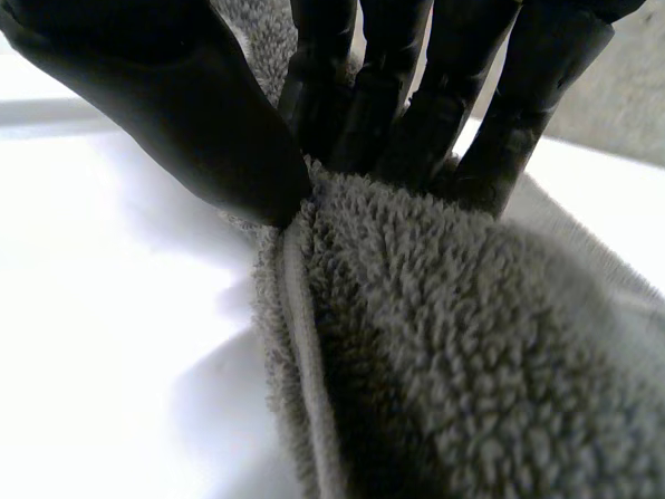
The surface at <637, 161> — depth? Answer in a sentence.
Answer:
The surface at <637, 161> lies at roughly 21.1 inches from the camera.
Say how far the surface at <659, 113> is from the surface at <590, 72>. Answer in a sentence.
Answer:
The surface at <659, 113> and the surface at <590, 72> are 3.6 inches apart.
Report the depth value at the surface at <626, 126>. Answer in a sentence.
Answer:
From where the picture was taken, the surface at <626, 126> is about 21.0 inches away.
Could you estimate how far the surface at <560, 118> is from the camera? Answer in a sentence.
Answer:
The surface at <560, 118> appears at a camera distance of 22.6 inches.
